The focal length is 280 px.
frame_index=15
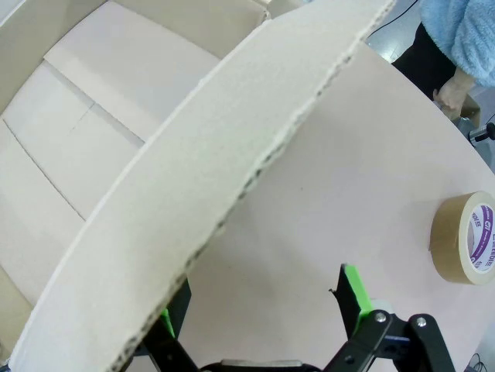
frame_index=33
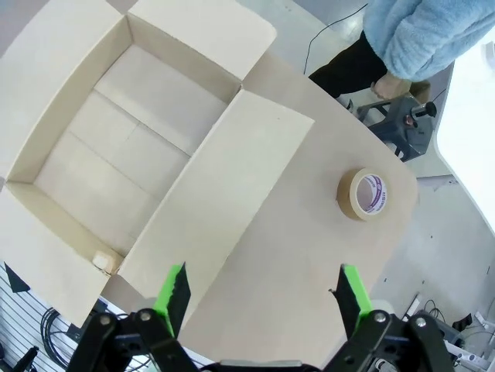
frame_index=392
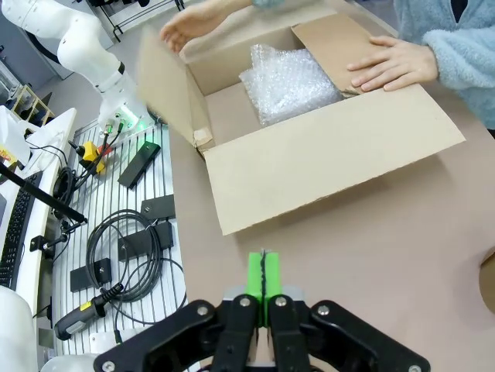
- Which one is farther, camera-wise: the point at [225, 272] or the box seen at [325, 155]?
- The point at [225, 272].
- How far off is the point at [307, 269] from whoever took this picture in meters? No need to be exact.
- 0.36 meters.
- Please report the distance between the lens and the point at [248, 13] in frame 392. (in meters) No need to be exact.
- 0.56 meters.
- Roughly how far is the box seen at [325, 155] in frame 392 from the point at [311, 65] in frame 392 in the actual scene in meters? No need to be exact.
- 0.23 meters.
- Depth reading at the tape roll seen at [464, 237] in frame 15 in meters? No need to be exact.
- 0.23 meters.
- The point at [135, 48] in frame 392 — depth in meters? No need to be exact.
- 2.91 meters.
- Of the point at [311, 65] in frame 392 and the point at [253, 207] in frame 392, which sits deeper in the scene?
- The point at [311, 65] in frame 392.
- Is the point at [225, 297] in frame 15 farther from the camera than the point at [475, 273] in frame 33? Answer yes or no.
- No.
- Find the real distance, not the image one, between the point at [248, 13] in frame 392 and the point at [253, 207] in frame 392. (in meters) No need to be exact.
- 0.50 meters.
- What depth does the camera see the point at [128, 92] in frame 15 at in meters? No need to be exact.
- 0.26 meters.
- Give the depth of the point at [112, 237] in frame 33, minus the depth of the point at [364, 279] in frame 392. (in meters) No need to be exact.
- 0.13 meters.
